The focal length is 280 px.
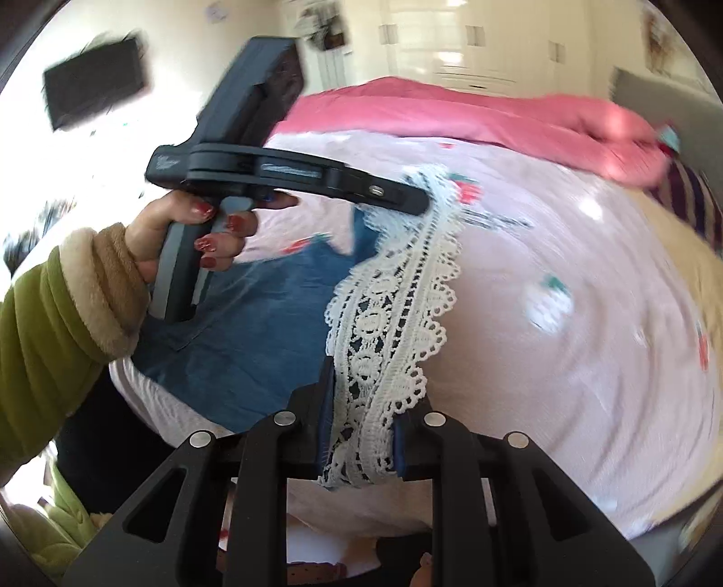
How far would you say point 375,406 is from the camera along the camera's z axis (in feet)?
0.315

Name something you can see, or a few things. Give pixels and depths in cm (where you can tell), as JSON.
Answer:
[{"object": "green sleeve", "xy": [45, 325]}, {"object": "blue pants", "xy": [253, 325], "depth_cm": 26.4}]

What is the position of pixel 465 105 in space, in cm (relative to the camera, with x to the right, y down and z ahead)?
(30.3, -54.4, 60.6)

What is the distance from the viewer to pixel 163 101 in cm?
106.5

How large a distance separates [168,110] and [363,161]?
5.173ft

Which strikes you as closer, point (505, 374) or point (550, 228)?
point (505, 374)

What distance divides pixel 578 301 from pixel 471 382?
0.542ft

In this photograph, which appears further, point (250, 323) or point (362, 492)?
point (250, 323)

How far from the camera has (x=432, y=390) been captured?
20.7 cm

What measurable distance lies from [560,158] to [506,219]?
17.87 inches

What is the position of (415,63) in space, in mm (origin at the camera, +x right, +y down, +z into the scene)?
(538, -2206, 1882)

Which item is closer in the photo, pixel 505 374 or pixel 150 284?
pixel 150 284

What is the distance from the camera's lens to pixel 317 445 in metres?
0.071

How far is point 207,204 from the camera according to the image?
0.473 ft

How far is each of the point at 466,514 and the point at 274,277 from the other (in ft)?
0.984

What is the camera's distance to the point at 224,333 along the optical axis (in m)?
0.261

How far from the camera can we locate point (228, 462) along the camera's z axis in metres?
0.061

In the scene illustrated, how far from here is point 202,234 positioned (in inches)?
6.27
